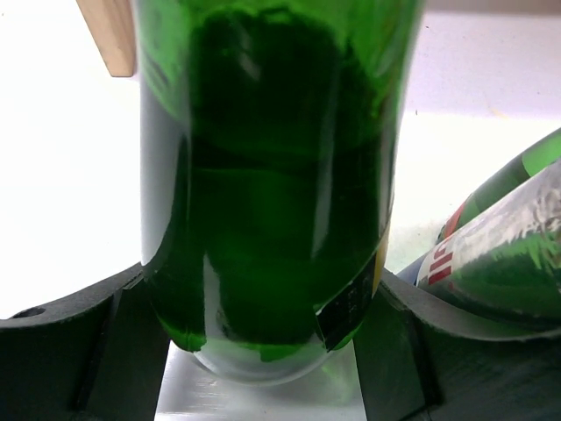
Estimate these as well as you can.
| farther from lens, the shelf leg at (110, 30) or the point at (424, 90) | the point at (424, 90) |
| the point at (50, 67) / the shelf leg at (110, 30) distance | 6.2cm |
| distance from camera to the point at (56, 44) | 23.7cm |
